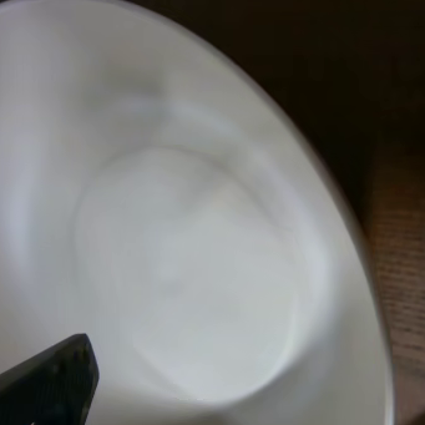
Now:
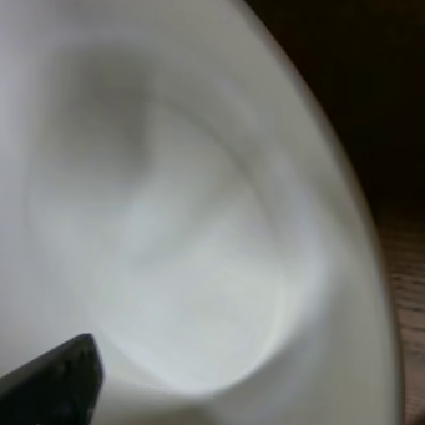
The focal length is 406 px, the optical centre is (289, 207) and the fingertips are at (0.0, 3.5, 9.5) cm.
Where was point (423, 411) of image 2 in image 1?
[412, 417]
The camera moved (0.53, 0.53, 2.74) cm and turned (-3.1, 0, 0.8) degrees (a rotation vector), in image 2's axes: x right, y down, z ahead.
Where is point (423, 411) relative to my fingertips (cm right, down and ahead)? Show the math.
In image 1: (412, 417)
Lens distortion: small
Without the rotation = (412, 417) rotated by (3.1, 0, -0.8) degrees = (412, 388)
Shift in y = 388 - 411 = -23 px
Pixels from centre = 388 - 207 = 181 px
Depth = (focal length * move down - pixels from centre * move ahead) / shift = (406 * 0.53 - 181 * 2.74) / (-23) = (215.18 - 495.94) / (-23) = -280.76 / (-23) = 12.2 cm
Right of the camera = (x - centre x) * depth / focal length = (423 - 289) * 12.2 / 406 = 4.0 cm
Down from the camera = (y - centre y) * depth / focal length = (411 - 207) * 12.2 / 406 = 6.1 cm
Offset = (right, down, depth) - fingertips = (4.0, 6.1, 12.2) - (0.0, 3.5, 9.5) = (4.0, 2.6, 2.7) cm
Between the fingers? no
